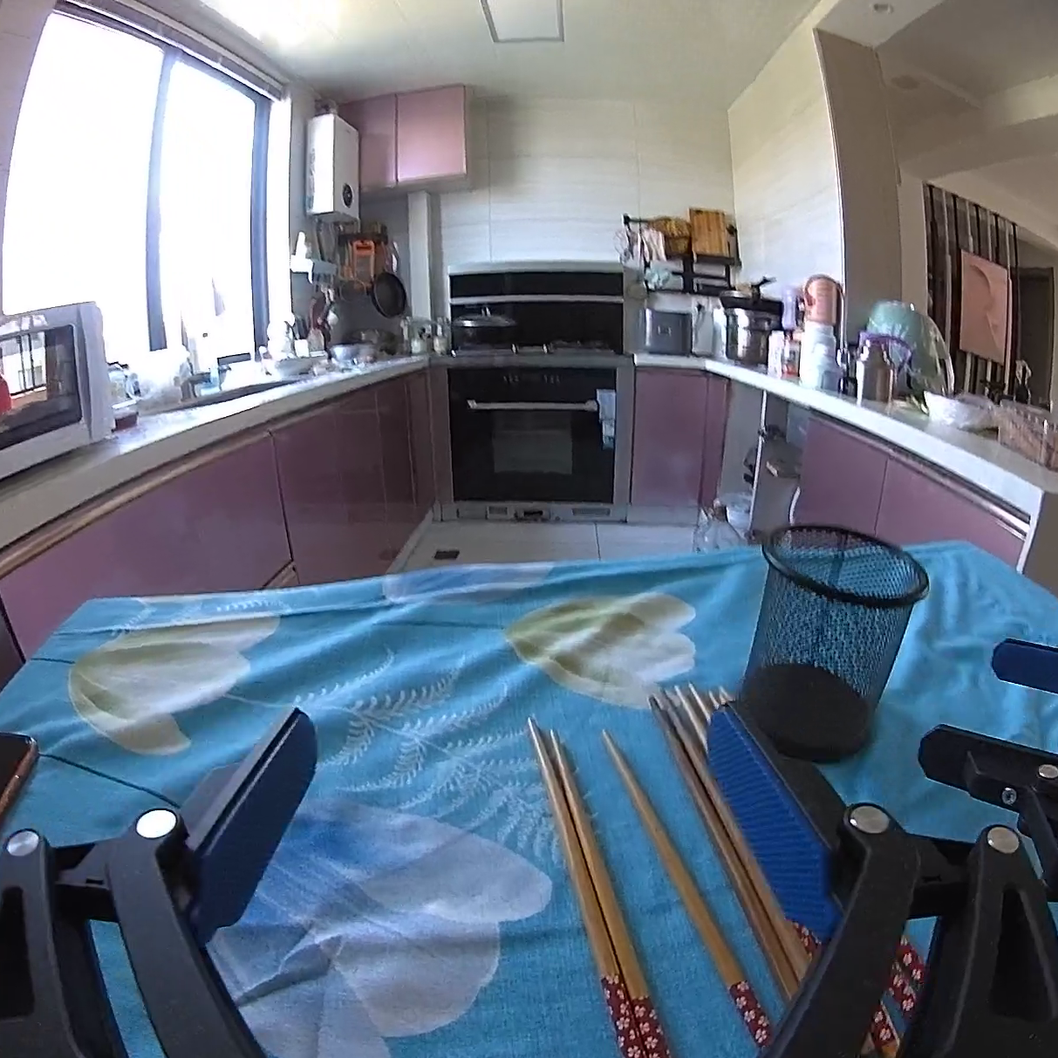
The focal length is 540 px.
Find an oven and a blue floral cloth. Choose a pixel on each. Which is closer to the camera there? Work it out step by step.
Oven: pixel (541, 431), depth ≈ 240.5 cm
Blue floral cloth: pixel (410, 970), depth ≈ 14.8 cm
Compare the depths: 14.8 < 240.5
Answer: blue floral cloth
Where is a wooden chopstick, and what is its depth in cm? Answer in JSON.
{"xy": [706, 931], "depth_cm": 15.8}
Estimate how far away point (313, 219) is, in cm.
205.1
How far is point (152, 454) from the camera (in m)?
0.685
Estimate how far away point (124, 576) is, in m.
0.626
